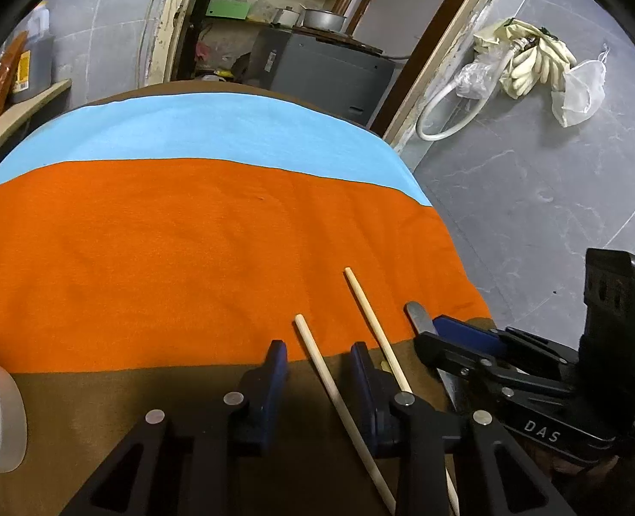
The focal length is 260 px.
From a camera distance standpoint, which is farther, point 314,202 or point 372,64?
point 372,64

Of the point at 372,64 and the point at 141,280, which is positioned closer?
the point at 141,280

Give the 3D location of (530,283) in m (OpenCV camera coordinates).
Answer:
(0.533, 0.050, 0.503)

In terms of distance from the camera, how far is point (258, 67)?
954 millimetres

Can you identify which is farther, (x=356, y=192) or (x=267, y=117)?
(x=267, y=117)

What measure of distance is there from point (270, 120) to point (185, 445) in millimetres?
285

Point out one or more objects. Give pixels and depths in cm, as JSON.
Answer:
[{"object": "striped cloth", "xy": [173, 249], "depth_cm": 12.7}]

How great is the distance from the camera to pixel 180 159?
17.2 cm

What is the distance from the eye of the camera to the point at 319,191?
0.21 meters

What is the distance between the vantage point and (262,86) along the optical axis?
2.975 feet

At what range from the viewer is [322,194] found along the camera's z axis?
0.21 meters

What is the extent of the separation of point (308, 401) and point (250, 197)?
0.13 metres

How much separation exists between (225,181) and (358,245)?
105 mm

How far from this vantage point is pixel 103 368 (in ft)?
0.26

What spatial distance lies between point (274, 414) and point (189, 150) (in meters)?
0.20

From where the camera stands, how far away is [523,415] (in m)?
0.07

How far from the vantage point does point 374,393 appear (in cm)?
8.0

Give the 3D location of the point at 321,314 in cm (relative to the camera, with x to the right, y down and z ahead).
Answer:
(0.2, 3.0, 13.9)
